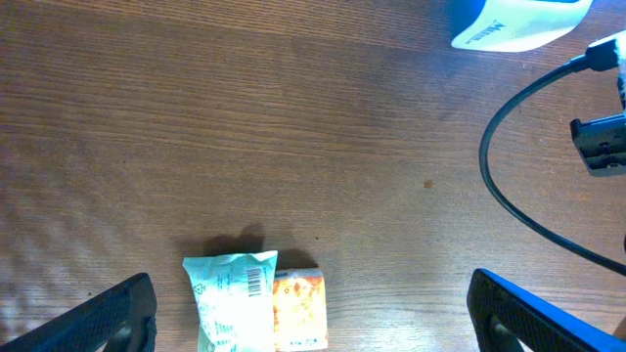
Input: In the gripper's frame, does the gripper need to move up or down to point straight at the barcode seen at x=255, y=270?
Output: down
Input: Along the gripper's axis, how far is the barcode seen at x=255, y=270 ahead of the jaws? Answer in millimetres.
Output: 142 mm
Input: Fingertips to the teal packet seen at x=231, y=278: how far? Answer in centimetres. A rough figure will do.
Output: 20 cm
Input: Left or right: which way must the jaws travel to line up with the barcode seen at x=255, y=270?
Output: left
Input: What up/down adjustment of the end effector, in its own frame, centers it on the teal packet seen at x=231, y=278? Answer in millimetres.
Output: 126 mm down
